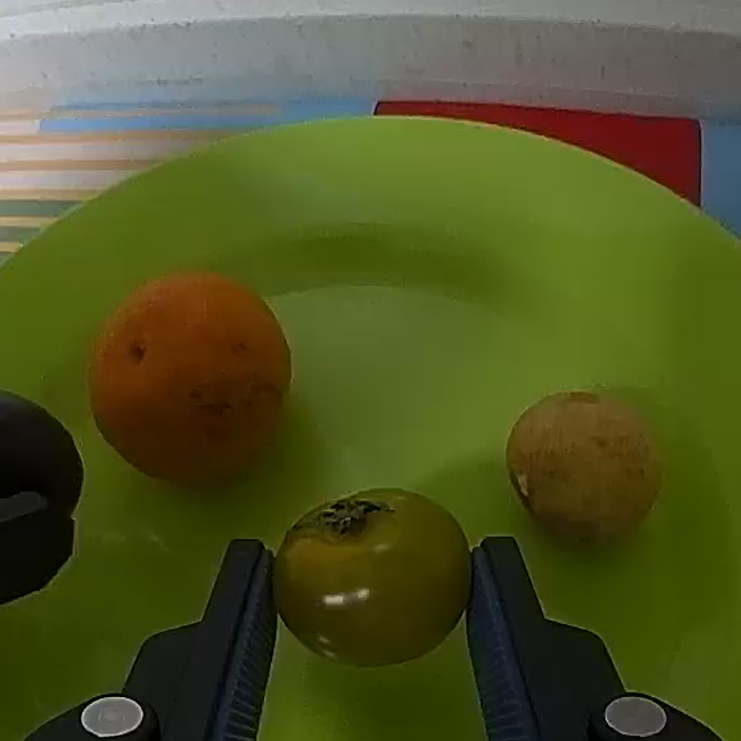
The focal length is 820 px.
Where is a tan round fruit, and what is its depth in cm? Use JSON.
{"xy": [583, 462], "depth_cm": 13.6}
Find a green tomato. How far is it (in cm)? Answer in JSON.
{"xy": [369, 576], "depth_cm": 11.0}
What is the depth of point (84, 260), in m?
0.19
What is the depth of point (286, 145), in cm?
20.3
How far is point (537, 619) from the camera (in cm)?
9.7
